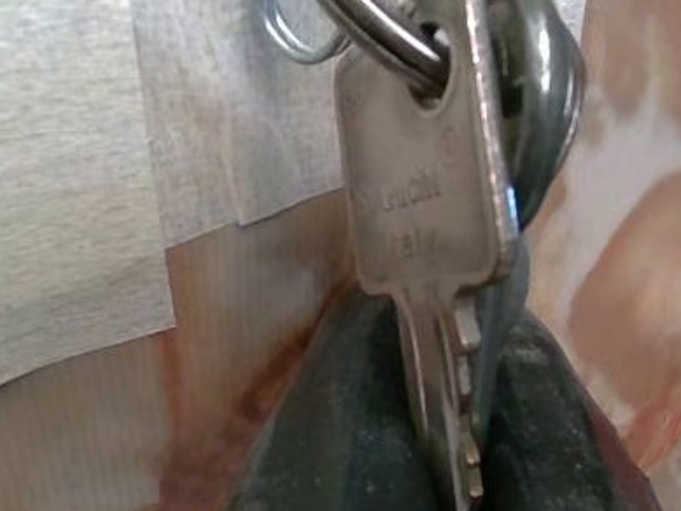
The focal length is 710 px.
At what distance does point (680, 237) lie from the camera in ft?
0.487

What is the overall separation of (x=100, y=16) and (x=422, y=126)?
3.4 centimetres

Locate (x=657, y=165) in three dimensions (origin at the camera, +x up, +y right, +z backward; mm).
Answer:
(17, 60, -132)

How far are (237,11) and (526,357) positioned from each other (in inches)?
1.91

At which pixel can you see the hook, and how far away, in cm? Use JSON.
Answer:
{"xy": [270, 2], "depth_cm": 7.7}

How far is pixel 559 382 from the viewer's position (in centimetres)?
7.1

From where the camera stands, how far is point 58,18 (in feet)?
0.220

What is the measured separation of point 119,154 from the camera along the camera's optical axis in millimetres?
75

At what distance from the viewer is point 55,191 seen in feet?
0.241

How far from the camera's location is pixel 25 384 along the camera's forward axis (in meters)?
0.081

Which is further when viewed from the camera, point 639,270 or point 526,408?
point 639,270

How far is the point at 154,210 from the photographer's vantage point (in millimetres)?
80

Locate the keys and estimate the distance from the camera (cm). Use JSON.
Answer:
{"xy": [435, 219], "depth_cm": 7.2}

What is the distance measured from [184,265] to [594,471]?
51 millimetres

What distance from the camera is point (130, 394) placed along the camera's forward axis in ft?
0.293

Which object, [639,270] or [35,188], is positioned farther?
[639,270]

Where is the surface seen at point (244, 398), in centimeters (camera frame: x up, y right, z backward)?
(-2.0, -1.4, -10.0)
